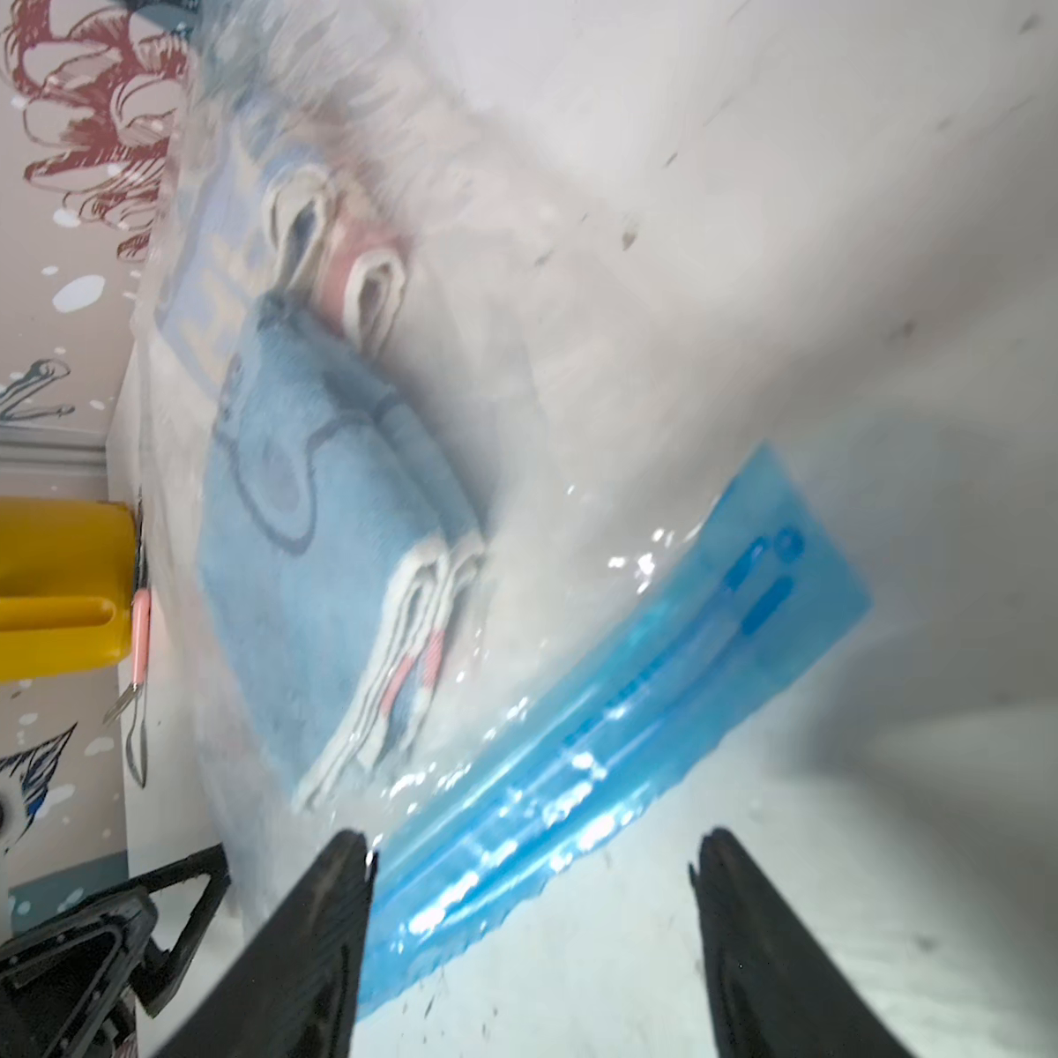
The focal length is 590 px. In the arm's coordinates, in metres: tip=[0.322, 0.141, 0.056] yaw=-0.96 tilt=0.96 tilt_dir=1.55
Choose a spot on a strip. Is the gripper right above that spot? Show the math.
Strip: pixel (653, 660)
Going straight down, the gripper lands at: (699, 789)
Gap right in the picture ≈ -0.010 m
Gap up in the picture ≈ 0.024 m
Picture right, in the arm's axes = (cos(yaw), sin(yaw)) = (cos(-0.96), sin(-0.96)) = (0.574, -0.819)
Picture up, in the arm's axes = (-sin(yaw), cos(yaw)) = (0.819, 0.574)
Move = gap right * picture right + gap up * picture up = -0.010 * (0.574, -0.819) + 0.024 * (0.819, 0.574) = (0.014, 0.022) m
New position = tip + move = (0.322, 0.141) + (0.014, 0.022) = (0.336, 0.163) m
Length of the move = sqrt(0.014^2 + 0.022^2) = 0.026 m
Lined up (within 0.02 m)? 0.026 >= 0.02, so no
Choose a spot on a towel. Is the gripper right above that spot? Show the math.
Towel: pixel (314, 569)
Going straight down, the gripper lands at: (699, 789)
Gap right in the picture ≈ -0.121 m
Gap up in the picture ≈ 0.040 m
Picture right, in the arm's axes = (cos(yaw), sin(yaw)) = (cos(-0.96), sin(-0.96)) = (0.574, -0.819)
Picture up, in the arm's axes = (-sin(yaw), cos(yaw)) = (0.819, 0.574)
Move = gap right * picture right + gap up * picture up = -0.121 * (0.574, -0.819) + 0.040 * (0.819, 0.574) = (-0.037, 0.122) m
New position = tip + move = (0.322, 0.141) + (-0.037, 0.122) = (0.285, 0.263) m
Length of the move = sqrt((-0.037)^2 + 0.122^2) = 0.127 m
Lined up (within 0.02 m)? 0.127 >= 0.02, so no
